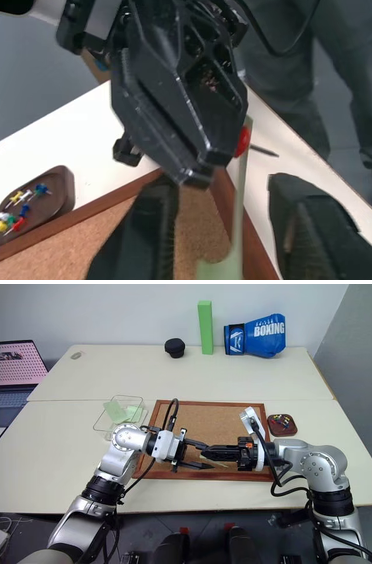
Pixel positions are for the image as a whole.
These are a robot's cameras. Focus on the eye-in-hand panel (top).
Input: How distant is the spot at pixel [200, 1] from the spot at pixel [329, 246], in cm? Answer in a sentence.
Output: The segment joining the spot at pixel [329, 246] and the spot at pixel [200, 1] has a length of 9.6 cm.
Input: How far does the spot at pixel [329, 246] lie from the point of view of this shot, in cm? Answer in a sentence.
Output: The estimated depth of the spot at pixel [329, 246] from the camera is 6.2 cm.
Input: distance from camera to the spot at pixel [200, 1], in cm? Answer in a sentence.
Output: From where the picture was taken, the spot at pixel [200, 1] is about 12.3 cm away.
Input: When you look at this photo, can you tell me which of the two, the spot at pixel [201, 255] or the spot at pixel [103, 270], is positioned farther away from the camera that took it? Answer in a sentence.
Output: Given the spot at pixel [201, 255] and the spot at pixel [103, 270], the farther one from the lens is the spot at pixel [201, 255].
